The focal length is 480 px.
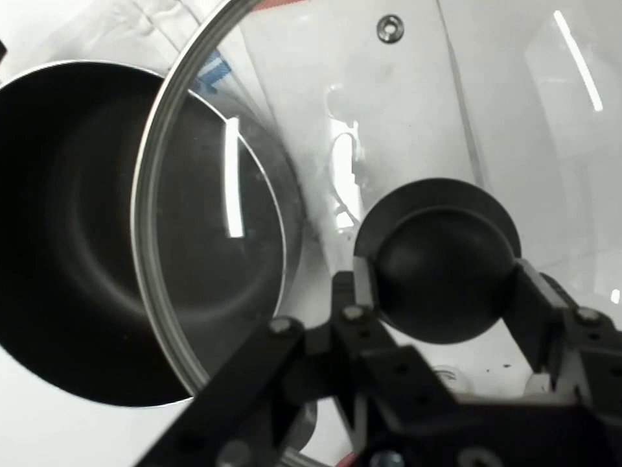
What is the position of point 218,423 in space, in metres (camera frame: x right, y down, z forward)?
(-0.017, 0.035, 0.089)

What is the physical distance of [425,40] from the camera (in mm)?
358

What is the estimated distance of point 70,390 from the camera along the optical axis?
15.02 inches

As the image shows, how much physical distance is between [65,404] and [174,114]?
42.1 cm

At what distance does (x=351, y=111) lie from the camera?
0.382 metres

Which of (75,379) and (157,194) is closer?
(157,194)

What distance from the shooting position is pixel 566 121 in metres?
0.353

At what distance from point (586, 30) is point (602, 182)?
0.115 m

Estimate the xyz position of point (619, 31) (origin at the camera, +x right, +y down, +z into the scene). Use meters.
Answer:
(0.225, -0.147, 0.330)

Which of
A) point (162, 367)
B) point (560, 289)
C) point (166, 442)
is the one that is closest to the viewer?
point (166, 442)

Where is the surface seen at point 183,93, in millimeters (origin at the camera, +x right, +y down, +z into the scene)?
(-52, -58, 201)

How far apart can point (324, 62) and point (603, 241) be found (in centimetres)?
26.7

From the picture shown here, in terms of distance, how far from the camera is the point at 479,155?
1.219 feet

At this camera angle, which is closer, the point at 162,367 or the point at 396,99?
the point at 396,99

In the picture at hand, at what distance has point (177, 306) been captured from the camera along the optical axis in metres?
0.228

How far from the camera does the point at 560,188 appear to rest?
1.197ft

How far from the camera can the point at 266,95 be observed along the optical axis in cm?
39.0

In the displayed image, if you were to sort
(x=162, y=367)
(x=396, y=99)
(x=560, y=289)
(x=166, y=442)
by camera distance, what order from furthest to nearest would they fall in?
(x=162, y=367) → (x=396, y=99) → (x=560, y=289) → (x=166, y=442)

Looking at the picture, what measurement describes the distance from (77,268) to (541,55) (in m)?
0.427

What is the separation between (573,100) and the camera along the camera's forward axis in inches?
13.70

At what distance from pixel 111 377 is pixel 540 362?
1.178 feet

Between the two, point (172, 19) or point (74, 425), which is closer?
point (172, 19)

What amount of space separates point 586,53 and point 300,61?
0.216 metres
